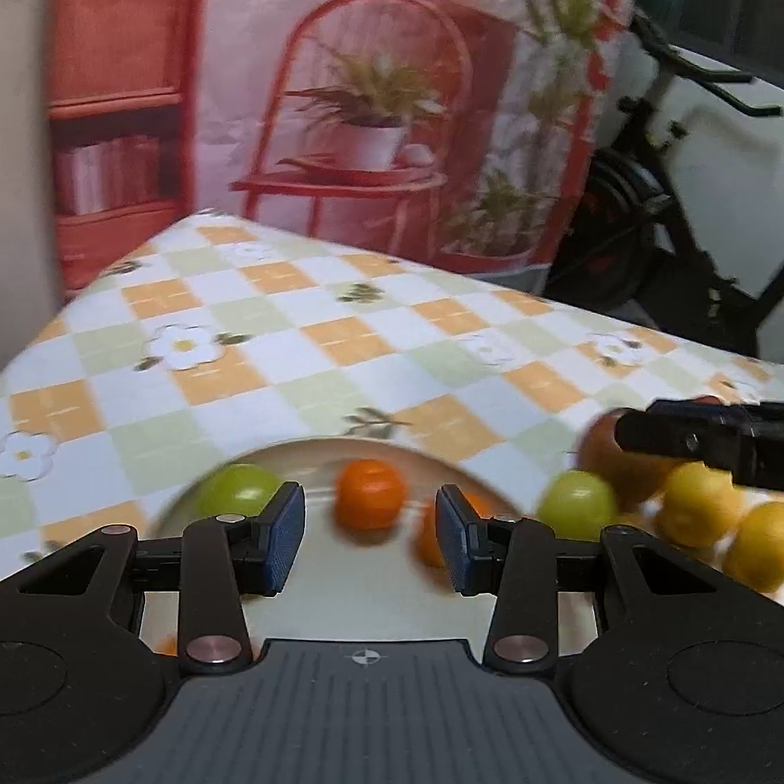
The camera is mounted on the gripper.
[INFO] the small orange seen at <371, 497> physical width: 3.4cm.
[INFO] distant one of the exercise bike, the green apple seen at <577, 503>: The exercise bike.
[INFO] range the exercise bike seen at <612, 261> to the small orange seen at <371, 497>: 136.0cm.
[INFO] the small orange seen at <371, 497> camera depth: 24.4cm.
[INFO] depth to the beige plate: 22.8cm.
